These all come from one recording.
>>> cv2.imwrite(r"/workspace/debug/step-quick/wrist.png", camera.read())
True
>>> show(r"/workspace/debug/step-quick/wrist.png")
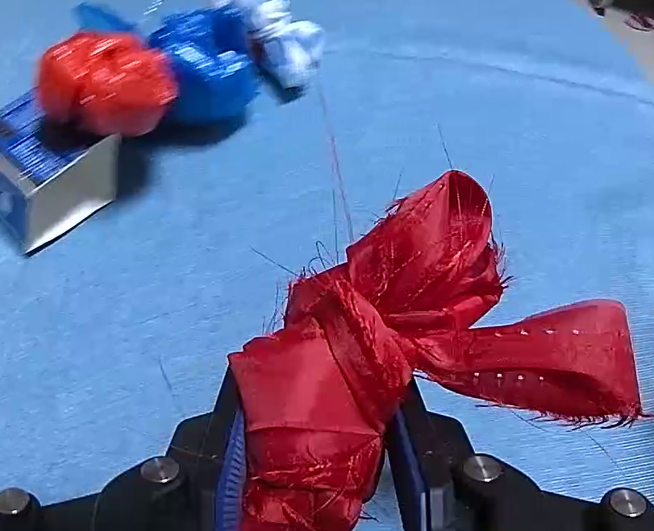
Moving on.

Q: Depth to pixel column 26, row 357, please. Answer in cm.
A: 19.5
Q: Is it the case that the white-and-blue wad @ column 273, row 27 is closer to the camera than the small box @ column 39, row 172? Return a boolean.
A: False
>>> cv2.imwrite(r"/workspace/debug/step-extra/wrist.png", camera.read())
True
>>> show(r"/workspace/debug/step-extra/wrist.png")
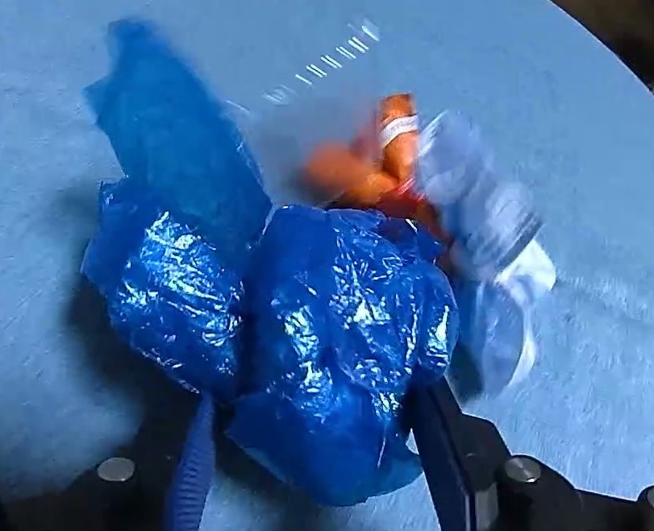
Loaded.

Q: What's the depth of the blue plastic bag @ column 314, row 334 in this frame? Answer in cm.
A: 9.6
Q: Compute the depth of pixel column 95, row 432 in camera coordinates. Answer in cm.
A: 12.0
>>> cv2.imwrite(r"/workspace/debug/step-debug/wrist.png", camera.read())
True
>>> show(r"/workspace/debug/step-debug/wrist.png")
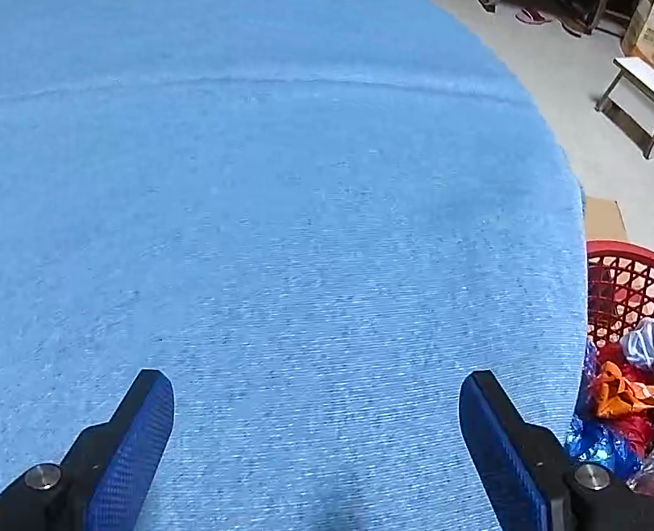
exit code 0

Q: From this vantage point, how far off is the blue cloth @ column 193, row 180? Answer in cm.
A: 29.0
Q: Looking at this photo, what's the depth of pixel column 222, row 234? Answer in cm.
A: 26.8
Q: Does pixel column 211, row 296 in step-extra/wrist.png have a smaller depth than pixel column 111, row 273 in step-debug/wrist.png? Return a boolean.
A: True
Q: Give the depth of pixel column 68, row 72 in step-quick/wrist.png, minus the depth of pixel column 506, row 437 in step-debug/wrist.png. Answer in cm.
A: 10.5
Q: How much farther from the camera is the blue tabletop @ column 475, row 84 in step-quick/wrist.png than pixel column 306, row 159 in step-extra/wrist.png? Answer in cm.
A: 12.1
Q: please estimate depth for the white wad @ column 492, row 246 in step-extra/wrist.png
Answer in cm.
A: 12.4
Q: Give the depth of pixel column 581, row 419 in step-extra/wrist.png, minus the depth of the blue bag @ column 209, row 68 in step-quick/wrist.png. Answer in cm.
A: -7.5
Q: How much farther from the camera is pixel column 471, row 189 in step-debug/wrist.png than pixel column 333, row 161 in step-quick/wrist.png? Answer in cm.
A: 4.5
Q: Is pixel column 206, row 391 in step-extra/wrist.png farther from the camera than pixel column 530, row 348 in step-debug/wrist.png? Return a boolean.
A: False
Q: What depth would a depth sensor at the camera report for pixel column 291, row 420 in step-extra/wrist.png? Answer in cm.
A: 9.4
